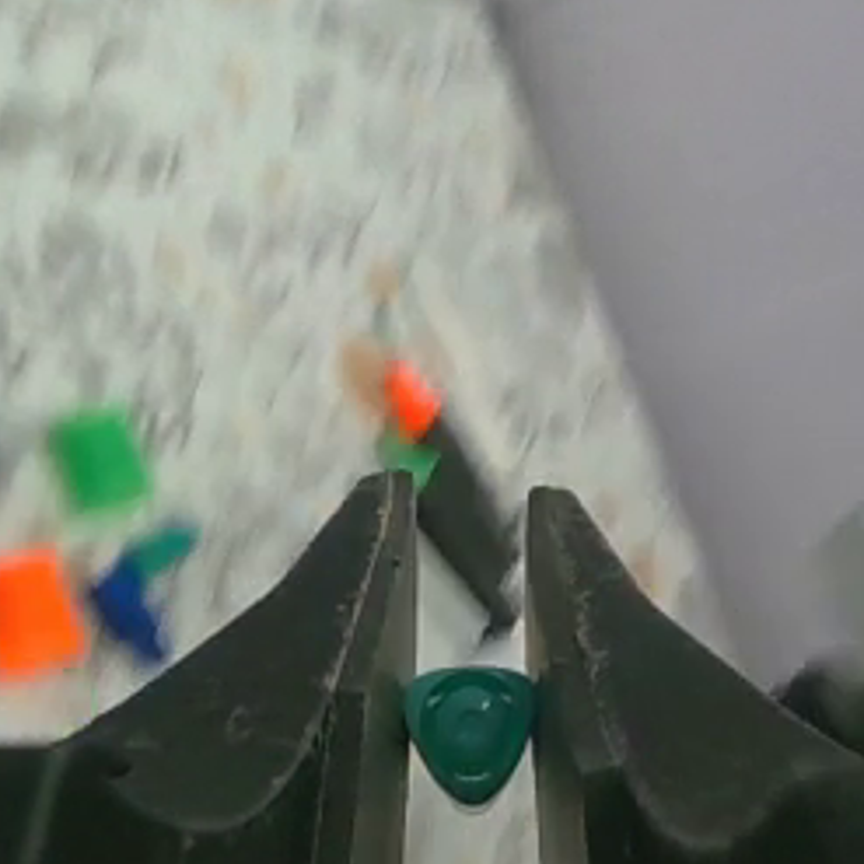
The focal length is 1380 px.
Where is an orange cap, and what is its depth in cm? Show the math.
Pixel: (33, 631)
Edges: (7, 558), (41, 672)
Apparent size = sqrt((41 - 7)**2 + (672 - 558)**2) = 119 px
True size ~ 3.1 cm
Depth = focal length * true size / apparent size = 1380 * 3.1 / 119 = 35.9 cm
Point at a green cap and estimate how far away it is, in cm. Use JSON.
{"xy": [466, 715], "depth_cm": 12.4}
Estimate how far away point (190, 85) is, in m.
0.51
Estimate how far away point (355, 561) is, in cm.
11.4
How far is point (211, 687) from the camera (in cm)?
8.8
